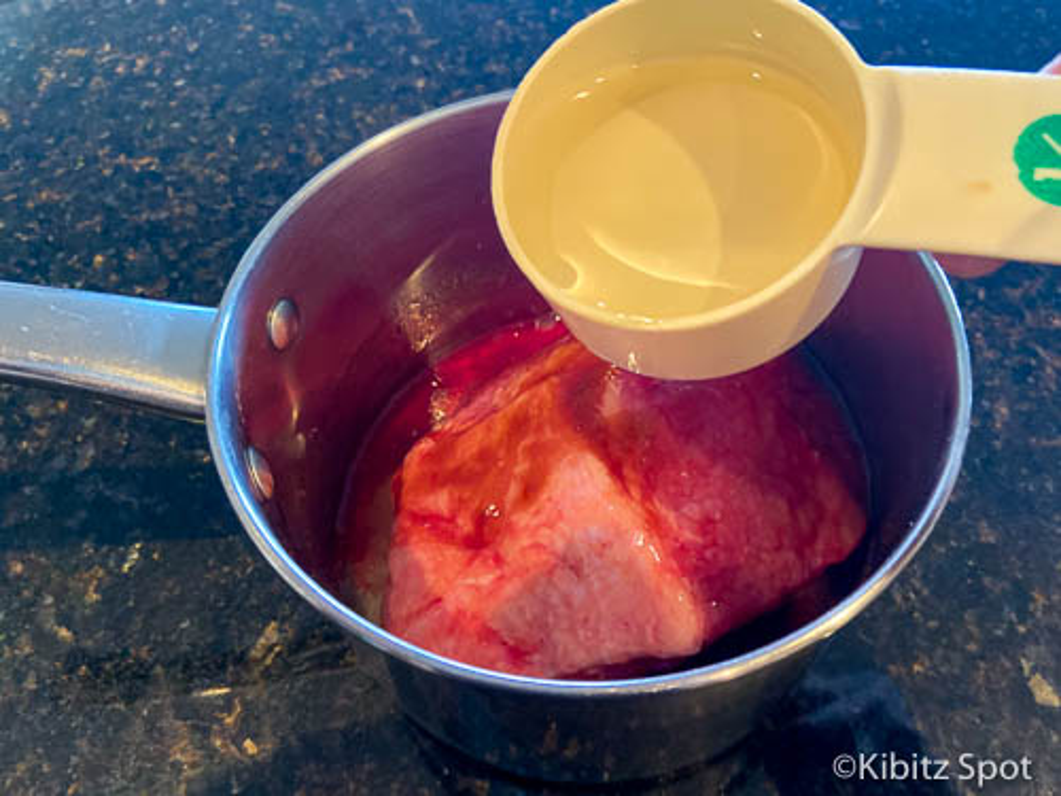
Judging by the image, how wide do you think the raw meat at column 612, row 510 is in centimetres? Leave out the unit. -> 7.4
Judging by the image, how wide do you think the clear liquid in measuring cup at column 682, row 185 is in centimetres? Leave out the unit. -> 6.5
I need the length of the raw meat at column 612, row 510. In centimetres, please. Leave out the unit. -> 10.4
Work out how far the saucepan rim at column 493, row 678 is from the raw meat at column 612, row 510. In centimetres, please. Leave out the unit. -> 7.0
